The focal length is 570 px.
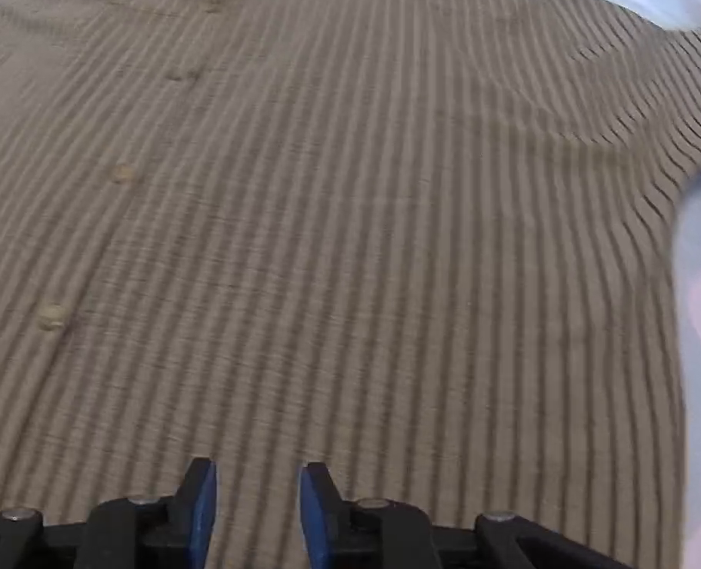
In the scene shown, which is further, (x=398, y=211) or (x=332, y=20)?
(x=332, y=20)

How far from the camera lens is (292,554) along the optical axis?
205 millimetres

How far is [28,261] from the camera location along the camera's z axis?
0.897ft

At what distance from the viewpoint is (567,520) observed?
21.9cm

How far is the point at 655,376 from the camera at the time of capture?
26.5cm

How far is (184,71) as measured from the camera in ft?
1.23

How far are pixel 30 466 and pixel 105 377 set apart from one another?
54 millimetres

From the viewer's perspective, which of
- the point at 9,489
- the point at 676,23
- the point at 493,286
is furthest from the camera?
the point at 676,23

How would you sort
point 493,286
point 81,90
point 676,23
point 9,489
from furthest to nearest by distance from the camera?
point 676,23, point 81,90, point 493,286, point 9,489

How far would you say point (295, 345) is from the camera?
0.835ft

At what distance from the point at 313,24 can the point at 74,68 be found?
0.606 ft

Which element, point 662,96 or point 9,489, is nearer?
point 9,489

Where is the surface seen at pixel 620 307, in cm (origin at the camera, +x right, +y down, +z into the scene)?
(14.3, 0.9, 28.2)

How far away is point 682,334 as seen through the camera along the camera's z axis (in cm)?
29.1

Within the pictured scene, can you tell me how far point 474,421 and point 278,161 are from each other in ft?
0.59

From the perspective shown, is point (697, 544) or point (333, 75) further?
point (333, 75)

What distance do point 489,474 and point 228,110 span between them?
0.26 m

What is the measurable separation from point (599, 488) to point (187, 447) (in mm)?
181

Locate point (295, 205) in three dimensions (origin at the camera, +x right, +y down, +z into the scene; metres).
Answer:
(-0.029, -0.042, 0.305)

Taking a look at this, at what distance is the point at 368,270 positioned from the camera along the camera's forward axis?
28.3 cm

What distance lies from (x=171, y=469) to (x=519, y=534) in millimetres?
173

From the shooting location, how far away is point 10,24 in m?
0.41

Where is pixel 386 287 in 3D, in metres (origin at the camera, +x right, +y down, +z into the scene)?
(0.017, 0.002, 0.278)
